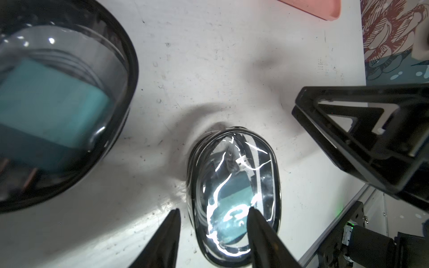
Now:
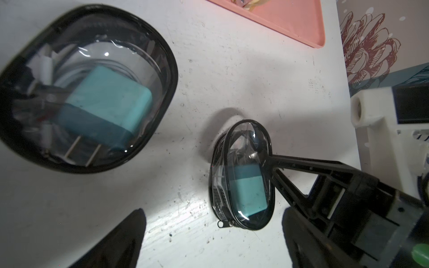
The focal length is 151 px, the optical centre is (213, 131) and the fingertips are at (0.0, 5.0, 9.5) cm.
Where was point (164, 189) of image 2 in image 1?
[140, 201]
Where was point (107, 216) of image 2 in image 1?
[70, 238]
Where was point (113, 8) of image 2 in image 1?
out of view
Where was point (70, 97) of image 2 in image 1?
out of view
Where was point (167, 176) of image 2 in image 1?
[142, 187]
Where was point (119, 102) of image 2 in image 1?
[53, 110]
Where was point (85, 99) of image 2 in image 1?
[3, 109]
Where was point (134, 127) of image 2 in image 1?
[78, 142]
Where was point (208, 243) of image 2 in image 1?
[195, 253]
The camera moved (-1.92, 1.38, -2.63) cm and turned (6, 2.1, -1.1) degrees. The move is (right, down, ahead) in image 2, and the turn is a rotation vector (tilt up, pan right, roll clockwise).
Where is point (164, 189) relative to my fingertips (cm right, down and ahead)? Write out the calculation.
In image 1: (140, 201)
Lens distortion: small
With the camera's turn undone = (140, 201) rotated by (-6, -2.1, 1.1) degrees = (127, 221)
Parallax in x = 127 - 164 = -37 px
Pixels from centre = 127 - 213 = -86 px
Depth = (focal length * move right - pixels from centre * move ahead) / parallax = (151 * (-1.92) - (-86) * (-2.63)) / (-37) = (-289.92 - 226.18) / (-37) = -516.1 / (-37) = 13.9 cm
Right of the camera ~ -4.5 cm
Down from the camera ~ 5.0 cm
From the fingertips = (right, down, depth) - fingertips = (-4.5, 5.0, 13.9) - (0.0, 5.0, 9.5) = (-4.5, 0.0, 4.4) cm
Between the fingers? no
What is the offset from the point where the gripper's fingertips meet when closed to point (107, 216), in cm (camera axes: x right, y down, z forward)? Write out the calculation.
In image 1: (70, 238)
Lens distortion: small
With the camera's turn undone = (70, 238) rotated by (-6, -2.1, 1.1) degrees = (43, 265)
Parallax in x = 43 - 107 = -64 px
Pixels from centre = 43 - 213 = -170 px
Depth = (focal length * move right - pixels from centre * move ahead) / parallax = (151 * (-1.92) - (-170) * (-2.63)) / (-64) = (-289.92 - 447.1) / (-64) = -737.02 / (-64) = 11.5 cm
Right of the camera ~ -8.1 cm
Down from the camera ~ 6.1 cm
From the fingertips = (right, down, depth) - fingertips = (-8.1, 6.1, 11.5) - (0.0, 5.0, 9.5) = (-8.1, 1.1, 2.0) cm
Between the fingers? no
